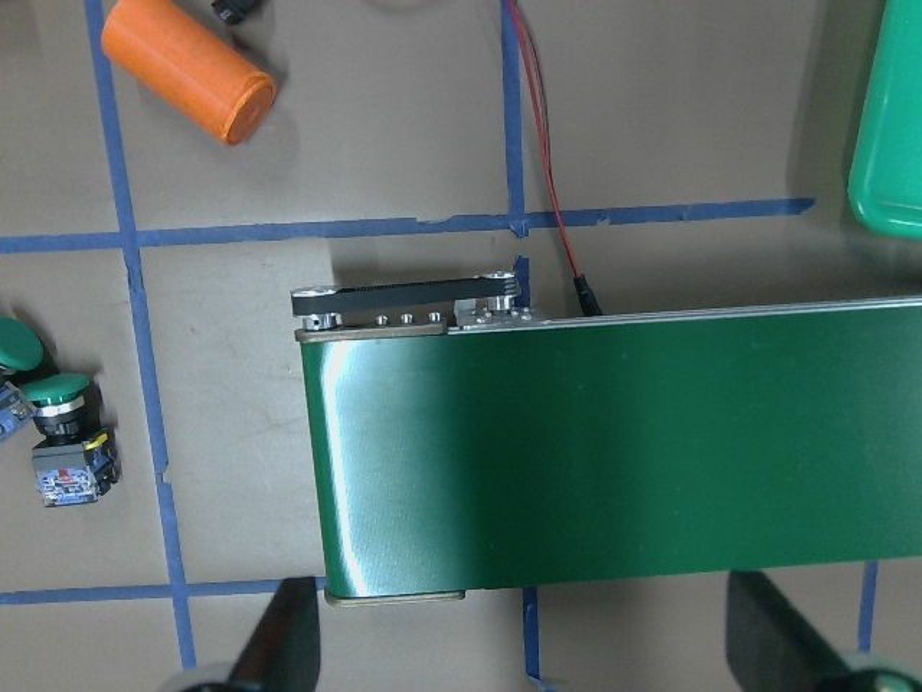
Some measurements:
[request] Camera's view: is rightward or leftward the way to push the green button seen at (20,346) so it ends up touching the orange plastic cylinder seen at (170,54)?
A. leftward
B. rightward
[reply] B
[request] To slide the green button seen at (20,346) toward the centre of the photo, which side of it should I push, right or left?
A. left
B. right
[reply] A
